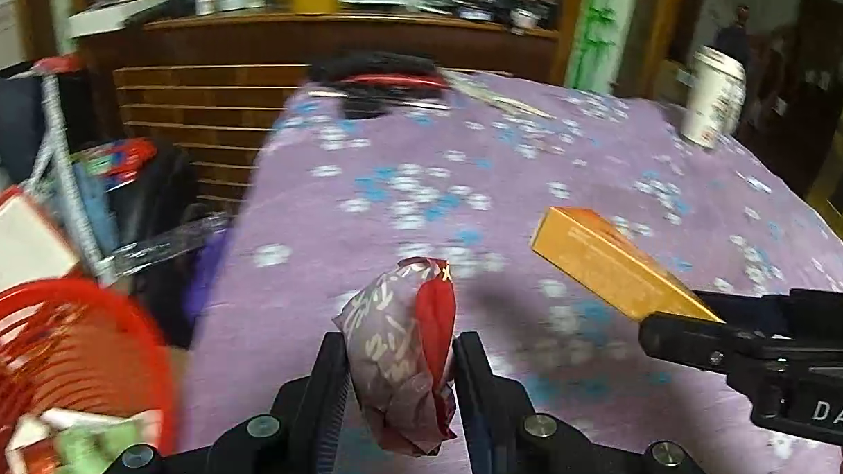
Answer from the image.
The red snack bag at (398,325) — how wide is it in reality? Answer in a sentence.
That'd be about 1.0 inches.
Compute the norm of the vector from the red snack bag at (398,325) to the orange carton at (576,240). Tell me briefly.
Somewhere around 4.5 inches.
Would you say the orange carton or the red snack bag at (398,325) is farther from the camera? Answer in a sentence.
The orange carton lies farther out.
